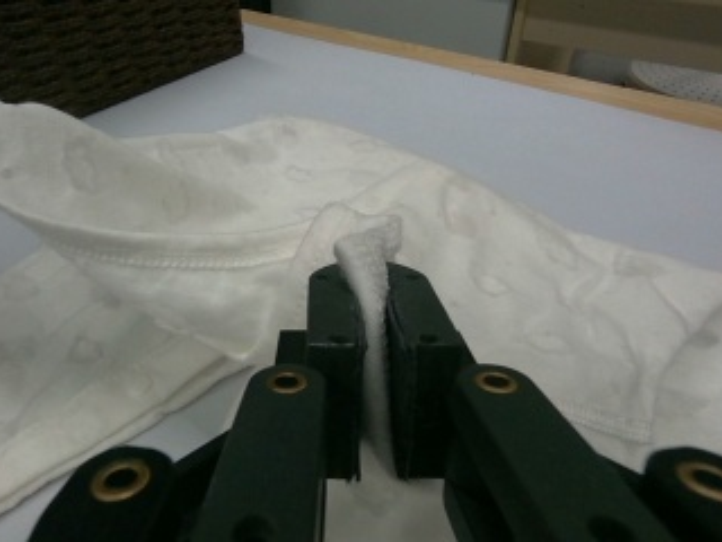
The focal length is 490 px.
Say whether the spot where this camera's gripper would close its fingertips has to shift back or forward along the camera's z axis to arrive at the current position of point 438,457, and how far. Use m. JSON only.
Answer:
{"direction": "back", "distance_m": 0.035}

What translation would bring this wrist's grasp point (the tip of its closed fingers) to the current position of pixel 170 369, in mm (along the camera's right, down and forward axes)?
(-71, 30, 65)

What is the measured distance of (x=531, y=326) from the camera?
7.45 inches

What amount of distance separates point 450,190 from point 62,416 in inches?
7.30

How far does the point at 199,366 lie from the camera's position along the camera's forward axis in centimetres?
17.8

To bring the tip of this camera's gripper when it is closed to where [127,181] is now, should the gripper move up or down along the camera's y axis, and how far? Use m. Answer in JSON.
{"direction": "up", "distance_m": 0.035}

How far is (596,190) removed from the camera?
0.270m

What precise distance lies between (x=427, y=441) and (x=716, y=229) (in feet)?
0.773

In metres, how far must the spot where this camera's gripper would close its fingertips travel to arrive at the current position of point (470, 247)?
0.113

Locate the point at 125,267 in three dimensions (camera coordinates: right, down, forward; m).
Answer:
(-0.063, -0.001, 0.126)

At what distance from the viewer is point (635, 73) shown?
1658 millimetres

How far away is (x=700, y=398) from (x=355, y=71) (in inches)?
13.25

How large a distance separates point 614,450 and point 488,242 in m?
0.097

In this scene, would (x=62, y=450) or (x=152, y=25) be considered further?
(x=152, y=25)

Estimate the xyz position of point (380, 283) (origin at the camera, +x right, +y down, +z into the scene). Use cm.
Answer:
(0.3, 0.2, 9.6)

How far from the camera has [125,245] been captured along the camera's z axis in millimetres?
125

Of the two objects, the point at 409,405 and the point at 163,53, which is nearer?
the point at 409,405

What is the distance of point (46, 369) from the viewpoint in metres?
0.176

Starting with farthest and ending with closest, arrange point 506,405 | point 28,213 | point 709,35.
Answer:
point 709,35 → point 28,213 → point 506,405

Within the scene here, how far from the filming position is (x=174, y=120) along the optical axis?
0.341m

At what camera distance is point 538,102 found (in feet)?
1.172

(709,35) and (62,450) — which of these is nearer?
(62,450)

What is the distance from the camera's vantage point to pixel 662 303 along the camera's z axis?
0.206m

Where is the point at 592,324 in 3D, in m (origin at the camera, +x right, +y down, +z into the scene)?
(0.088, 0.020, 0.194)

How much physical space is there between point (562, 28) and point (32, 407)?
1467mm

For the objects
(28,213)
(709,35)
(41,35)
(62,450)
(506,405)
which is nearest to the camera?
(506,405)

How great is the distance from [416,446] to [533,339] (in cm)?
12.0
